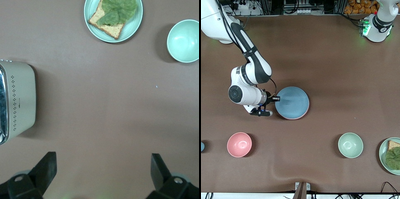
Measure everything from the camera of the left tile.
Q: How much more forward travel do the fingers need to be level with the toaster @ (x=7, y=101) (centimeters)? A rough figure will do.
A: 29 cm from the fingertips.
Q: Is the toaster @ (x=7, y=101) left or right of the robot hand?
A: Looks like left.
